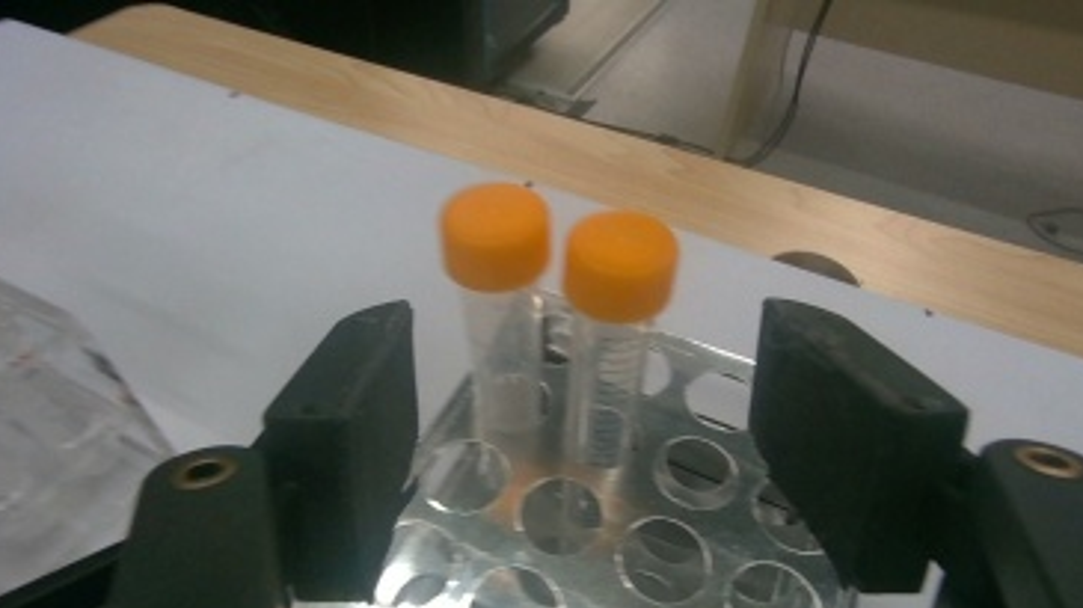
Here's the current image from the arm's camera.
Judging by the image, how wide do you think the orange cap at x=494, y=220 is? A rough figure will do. 19 millimeters
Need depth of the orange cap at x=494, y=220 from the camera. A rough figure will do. 117 millimeters
